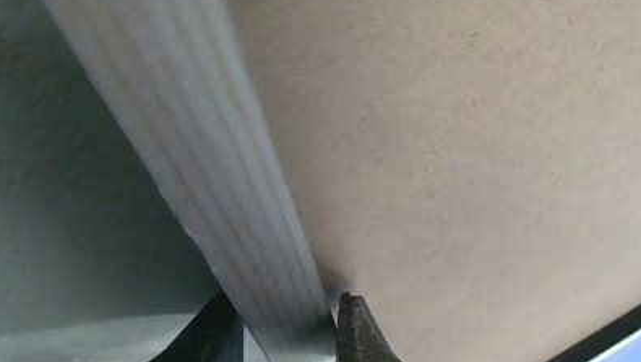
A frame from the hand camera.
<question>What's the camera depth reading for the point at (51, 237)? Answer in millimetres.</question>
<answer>about 109 mm</answer>
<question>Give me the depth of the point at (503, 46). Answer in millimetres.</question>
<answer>about 124 mm</answer>
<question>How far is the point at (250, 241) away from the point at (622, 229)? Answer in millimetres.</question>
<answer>about 165 mm</answer>
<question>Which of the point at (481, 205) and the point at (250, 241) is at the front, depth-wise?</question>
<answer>the point at (250, 241)</answer>
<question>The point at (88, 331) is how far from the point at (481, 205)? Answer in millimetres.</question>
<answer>about 94 mm</answer>
